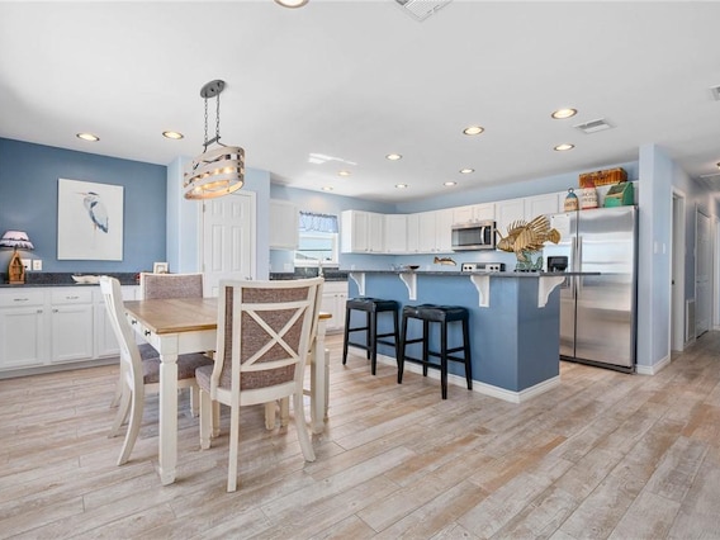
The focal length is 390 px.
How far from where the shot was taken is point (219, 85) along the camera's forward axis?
2.68 metres

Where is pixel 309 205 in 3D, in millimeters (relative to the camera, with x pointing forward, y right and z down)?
(6298, -799, -1025)

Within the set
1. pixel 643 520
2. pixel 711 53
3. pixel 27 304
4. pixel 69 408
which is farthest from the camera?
pixel 27 304

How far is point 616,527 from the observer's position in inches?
62.1

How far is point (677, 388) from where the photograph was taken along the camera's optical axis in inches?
134

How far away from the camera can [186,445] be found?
229 cm

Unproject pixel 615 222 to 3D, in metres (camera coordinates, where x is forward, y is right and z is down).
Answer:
(4.03, 2.64, -0.49)

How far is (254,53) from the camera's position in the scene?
90.1 inches

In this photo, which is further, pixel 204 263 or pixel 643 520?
pixel 204 263

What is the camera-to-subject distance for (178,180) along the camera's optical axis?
4486 mm

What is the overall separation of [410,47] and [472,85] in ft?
2.15

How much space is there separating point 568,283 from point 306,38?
12.1 ft

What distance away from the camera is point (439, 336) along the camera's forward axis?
370 centimetres

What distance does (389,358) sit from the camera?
4.20 meters

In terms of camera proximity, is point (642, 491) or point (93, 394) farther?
point (93, 394)

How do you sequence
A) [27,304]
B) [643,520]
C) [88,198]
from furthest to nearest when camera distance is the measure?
[88,198], [27,304], [643,520]

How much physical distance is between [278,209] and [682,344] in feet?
18.6

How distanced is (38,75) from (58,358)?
8.64ft

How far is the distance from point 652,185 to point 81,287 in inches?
229

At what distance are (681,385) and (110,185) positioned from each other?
6.16 meters

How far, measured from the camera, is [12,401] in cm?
304

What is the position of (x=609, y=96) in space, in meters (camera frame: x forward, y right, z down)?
(2.78, 1.78, -1.23)
